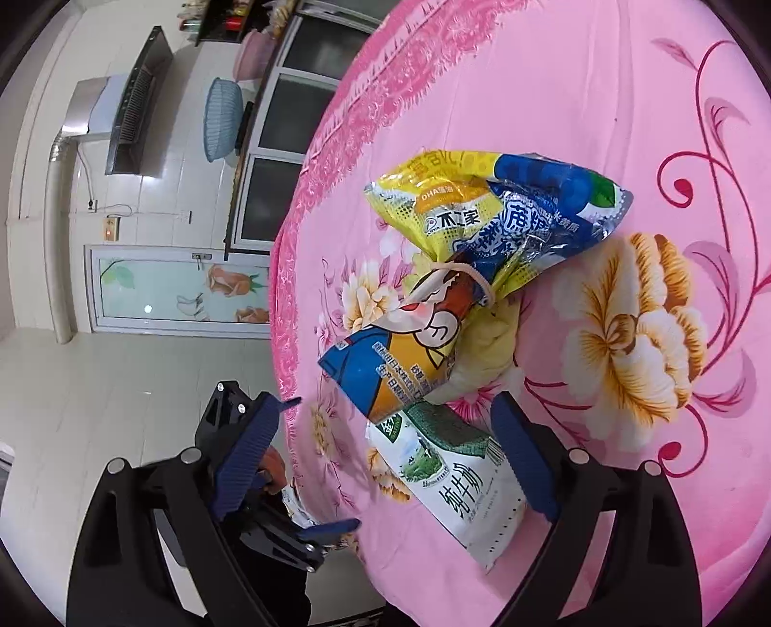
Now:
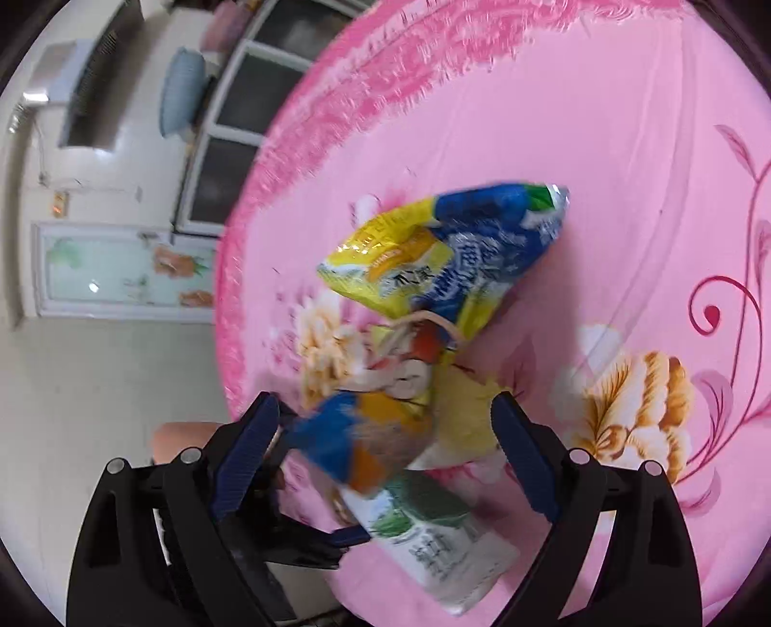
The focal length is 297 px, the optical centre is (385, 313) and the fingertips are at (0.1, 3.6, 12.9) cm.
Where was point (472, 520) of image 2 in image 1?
[494, 444]
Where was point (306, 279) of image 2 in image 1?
[350, 259]
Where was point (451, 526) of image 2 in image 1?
[476, 455]
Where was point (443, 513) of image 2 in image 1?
[466, 440]
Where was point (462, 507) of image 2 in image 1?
[487, 433]
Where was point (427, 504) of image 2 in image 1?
[451, 434]
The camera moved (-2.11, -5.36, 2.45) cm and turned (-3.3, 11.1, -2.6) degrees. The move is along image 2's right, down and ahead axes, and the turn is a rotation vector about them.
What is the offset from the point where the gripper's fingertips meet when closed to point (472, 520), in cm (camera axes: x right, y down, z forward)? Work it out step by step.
Same point in image 1: (494, 444)
Lens distortion: too large to triangulate
Depth ≈ 13.3 cm
Right of the camera ≈ 4.9 cm
Down from the camera ≈ 11.7 cm
From the fingertips = (right, down, depth) - fingertips = (4.9, 11.7, 13.3) - (0.1, 3.6, 12.9) = (4.8, 8.1, 0.4) cm
Between the fingers? no
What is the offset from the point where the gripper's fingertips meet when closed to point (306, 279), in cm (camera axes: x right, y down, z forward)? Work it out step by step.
Same point in image 1: (350, 259)
Lens distortion: small
With the camera's turn undone = (350, 259) rotated by (3.3, -11.1, 2.6) degrees = (292, 235)
Shift in y = 235 - 279 = -44 px
Pixels from centre = 235 - 313 = -78 px
Depth = (focal length × move down - pixels from centre × move ahead) / shift = (297 × (-5.36) - (-78) × 2.45) / (-44) = (-1591.92 - (-191.1)) / (-44) = -1400.82 / (-44) = 31.8 cm
Right of the camera ≈ -8.7 cm
Down from the camera ≈ -3.8 cm
From the fingertips = (right, down, depth) - fingertips = (-8.7, -3.8, 31.8) - (0.1, 3.6, 12.9) = (-8.8, -7.4, 18.9) cm
Between the fingers? no
